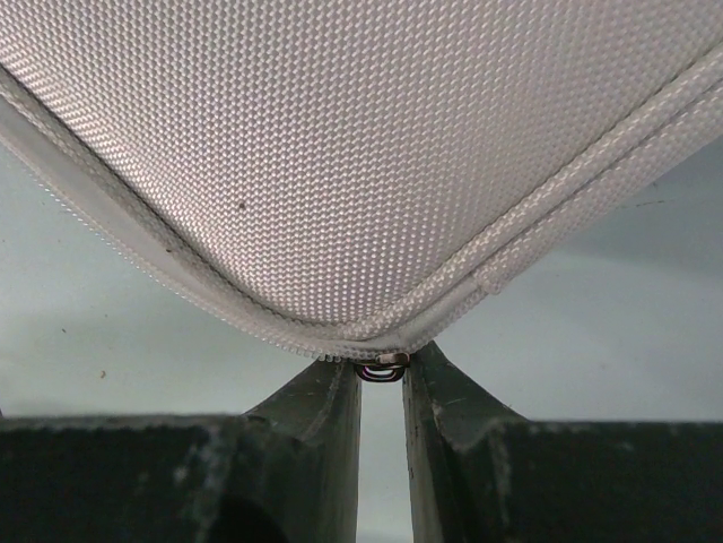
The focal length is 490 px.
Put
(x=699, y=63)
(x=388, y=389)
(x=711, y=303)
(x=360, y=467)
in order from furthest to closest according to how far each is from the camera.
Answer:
(x=360, y=467)
(x=388, y=389)
(x=711, y=303)
(x=699, y=63)

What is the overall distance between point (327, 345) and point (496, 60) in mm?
66

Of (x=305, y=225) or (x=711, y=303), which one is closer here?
(x=305, y=225)

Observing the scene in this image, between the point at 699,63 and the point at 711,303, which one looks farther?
the point at 711,303

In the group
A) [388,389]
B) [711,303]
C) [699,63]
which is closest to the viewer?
[699,63]

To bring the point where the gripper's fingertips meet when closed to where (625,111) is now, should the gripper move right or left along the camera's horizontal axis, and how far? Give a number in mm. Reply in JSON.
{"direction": "right", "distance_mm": 43}

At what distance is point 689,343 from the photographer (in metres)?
0.182

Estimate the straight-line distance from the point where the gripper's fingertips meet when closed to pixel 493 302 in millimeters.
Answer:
68

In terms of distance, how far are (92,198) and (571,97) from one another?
95 mm

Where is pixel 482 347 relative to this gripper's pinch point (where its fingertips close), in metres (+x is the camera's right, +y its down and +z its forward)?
(0.046, 0.015, 0.058)

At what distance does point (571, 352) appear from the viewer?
7.75 inches

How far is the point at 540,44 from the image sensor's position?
0.085 m

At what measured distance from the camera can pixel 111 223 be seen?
0.331 ft

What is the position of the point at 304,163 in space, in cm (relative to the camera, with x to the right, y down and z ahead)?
(-1.1, -2.0, 9.3)

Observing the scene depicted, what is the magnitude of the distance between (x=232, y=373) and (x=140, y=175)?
0.172 meters

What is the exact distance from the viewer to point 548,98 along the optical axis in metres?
0.088

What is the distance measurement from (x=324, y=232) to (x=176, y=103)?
3.6 centimetres

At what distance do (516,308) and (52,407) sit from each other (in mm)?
284

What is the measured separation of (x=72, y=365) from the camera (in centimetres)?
28.4

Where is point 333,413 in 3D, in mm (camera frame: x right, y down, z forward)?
(-4, 23, 79)

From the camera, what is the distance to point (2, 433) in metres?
0.036

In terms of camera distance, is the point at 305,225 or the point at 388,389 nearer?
the point at 305,225

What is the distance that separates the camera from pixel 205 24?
0.277ft

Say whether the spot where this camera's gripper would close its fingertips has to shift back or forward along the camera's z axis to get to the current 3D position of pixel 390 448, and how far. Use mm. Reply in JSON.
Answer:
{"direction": "forward", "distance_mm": 95}

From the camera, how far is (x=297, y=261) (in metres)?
0.101

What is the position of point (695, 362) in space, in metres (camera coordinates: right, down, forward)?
(0.132, 0.036, 0.184)
